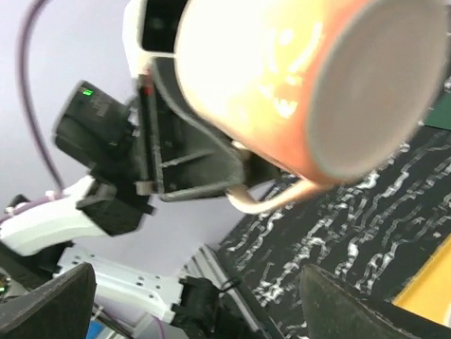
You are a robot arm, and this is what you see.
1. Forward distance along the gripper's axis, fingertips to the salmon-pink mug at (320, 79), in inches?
Approximately 1.3 inches.
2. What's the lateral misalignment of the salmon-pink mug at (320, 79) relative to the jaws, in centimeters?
Something like 4.1 centimeters right.
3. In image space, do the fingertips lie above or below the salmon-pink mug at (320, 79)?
In the shot, the fingertips are below the salmon-pink mug at (320, 79).
